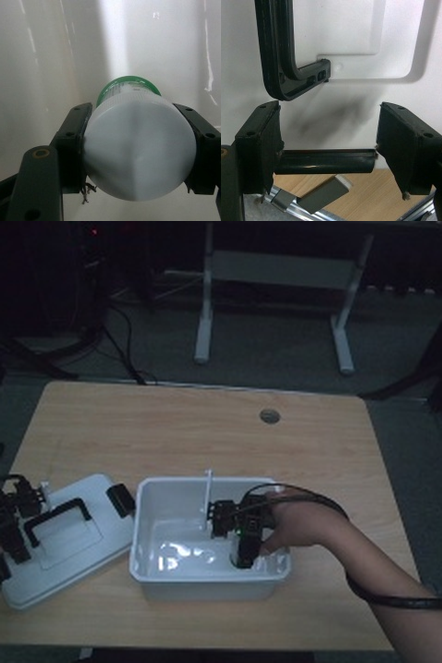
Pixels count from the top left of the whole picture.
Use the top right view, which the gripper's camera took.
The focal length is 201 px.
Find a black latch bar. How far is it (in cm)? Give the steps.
Location: (323, 162)
Endpoints: (326, 149), (326, 173)
Apparent size = 173 - 149 = 24 px
Physical size: about 1.7 cm
Depth = focal length * physical size / apparent size = 201 * 1.7 / 24 = 14.2 cm
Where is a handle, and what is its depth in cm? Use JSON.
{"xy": [276, 69], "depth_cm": 6.8}
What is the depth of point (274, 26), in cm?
6.3
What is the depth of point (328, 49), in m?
0.107
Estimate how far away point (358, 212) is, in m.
0.190
